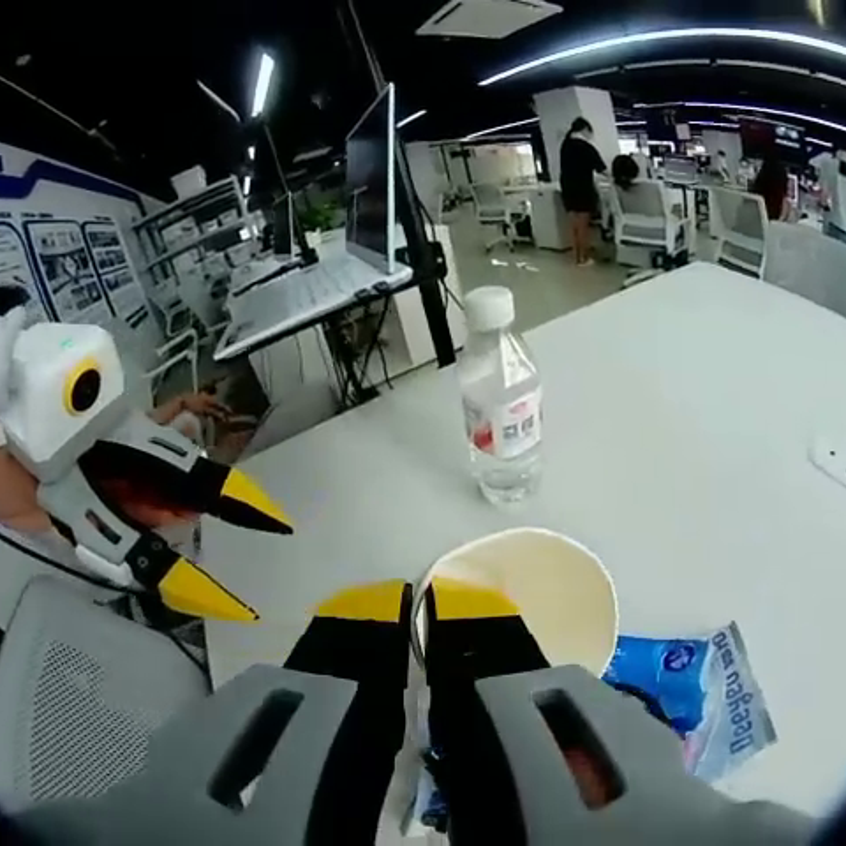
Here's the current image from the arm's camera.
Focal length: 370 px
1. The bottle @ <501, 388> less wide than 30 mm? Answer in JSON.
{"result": false}
